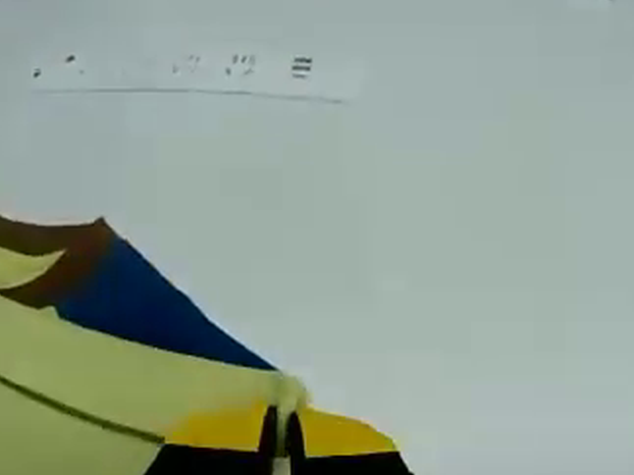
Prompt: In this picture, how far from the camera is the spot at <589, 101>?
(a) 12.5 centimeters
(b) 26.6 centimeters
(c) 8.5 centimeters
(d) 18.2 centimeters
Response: b

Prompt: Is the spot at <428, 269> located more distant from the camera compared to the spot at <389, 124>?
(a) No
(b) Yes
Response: a

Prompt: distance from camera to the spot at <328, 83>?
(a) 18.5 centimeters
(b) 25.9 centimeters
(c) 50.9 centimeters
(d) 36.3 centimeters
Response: b

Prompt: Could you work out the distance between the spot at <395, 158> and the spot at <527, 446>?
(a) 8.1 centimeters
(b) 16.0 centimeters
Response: b

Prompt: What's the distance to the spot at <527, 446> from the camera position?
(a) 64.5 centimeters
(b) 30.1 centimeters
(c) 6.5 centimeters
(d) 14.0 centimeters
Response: d

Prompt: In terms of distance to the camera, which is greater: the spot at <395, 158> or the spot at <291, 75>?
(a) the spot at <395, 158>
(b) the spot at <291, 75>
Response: b

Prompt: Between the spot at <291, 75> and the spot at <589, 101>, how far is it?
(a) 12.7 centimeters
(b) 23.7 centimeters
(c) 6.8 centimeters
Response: b

